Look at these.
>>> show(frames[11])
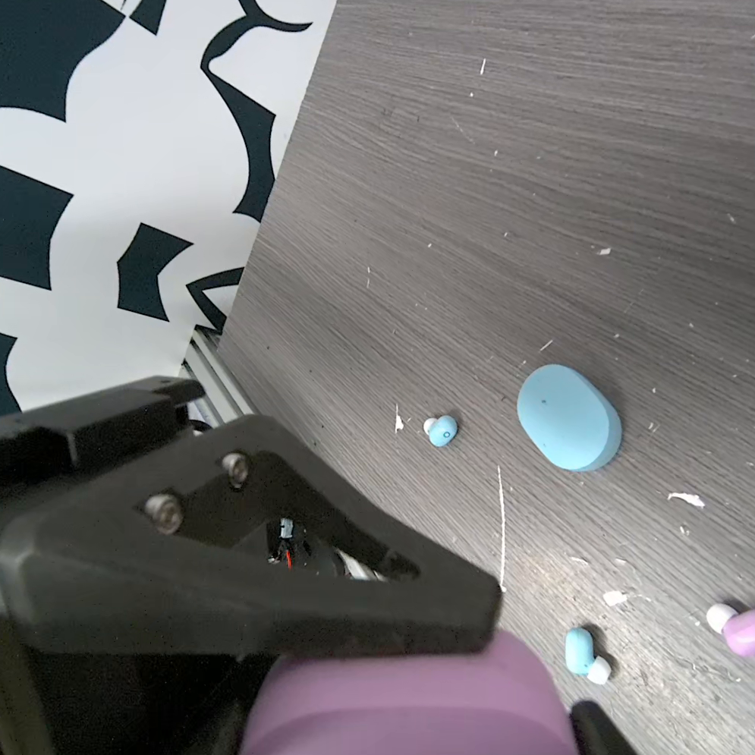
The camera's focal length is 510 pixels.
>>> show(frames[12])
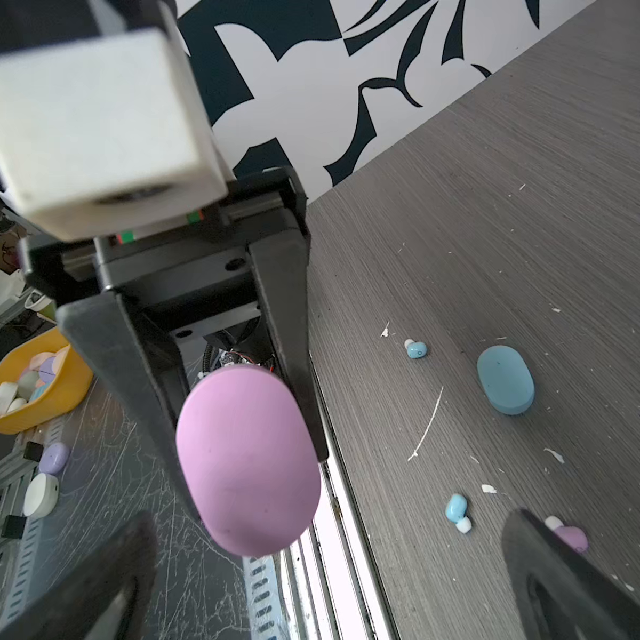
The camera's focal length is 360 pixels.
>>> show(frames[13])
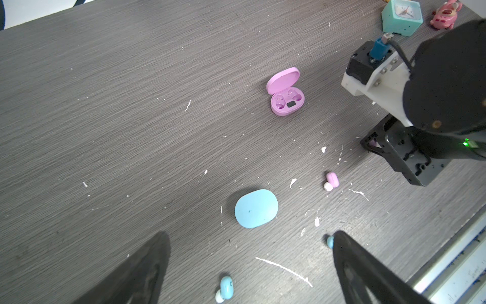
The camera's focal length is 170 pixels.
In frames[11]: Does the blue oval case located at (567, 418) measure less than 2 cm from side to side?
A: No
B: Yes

A: No

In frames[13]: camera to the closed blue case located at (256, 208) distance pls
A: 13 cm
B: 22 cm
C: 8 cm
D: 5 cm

B: 22 cm

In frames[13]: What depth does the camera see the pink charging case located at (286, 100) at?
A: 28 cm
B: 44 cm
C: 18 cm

A: 28 cm

